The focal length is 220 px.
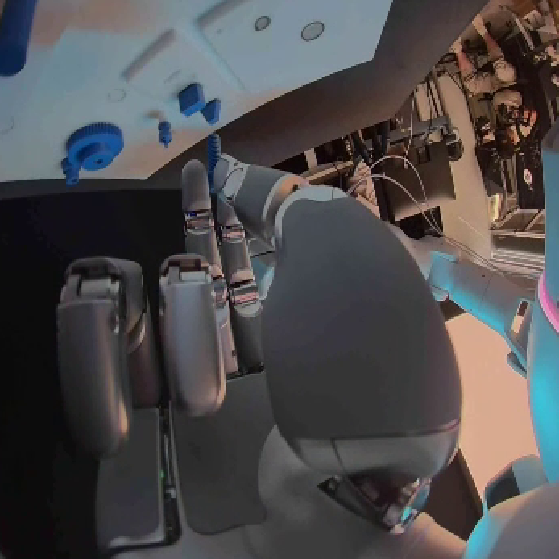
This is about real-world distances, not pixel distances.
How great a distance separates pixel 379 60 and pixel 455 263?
14.94 inches

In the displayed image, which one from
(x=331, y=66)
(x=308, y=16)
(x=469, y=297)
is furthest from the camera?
(x=469, y=297)

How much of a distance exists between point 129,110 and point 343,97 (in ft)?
1.084

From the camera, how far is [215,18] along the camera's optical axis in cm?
9.7

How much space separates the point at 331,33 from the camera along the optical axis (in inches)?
5.56

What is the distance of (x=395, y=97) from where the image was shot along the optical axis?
1.208 feet

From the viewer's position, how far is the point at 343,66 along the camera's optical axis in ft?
0.682

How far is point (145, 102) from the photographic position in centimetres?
14.4

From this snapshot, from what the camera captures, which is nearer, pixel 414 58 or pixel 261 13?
pixel 261 13

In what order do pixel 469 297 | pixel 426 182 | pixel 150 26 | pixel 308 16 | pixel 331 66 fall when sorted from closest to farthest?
pixel 150 26 < pixel 308 16 < pixel 331 66 < pixel 469 297 < pixel 426 182

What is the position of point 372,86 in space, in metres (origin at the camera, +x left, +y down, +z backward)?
(-0.166, -0.265, -0.295)

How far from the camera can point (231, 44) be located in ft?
0.405

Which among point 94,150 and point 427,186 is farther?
point 427,186

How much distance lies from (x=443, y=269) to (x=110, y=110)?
23.36 inches

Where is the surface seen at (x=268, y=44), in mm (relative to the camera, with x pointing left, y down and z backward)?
(9, -155, -136)

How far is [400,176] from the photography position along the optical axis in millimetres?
1253

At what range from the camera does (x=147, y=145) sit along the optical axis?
216 millimetres

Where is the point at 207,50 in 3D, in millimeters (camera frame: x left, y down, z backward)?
(57, -138, -122)

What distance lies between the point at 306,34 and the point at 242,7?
2.75 inches

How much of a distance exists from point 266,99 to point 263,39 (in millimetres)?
107

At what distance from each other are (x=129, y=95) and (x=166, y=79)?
0.034 metres

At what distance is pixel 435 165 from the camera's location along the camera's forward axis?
1146 mm
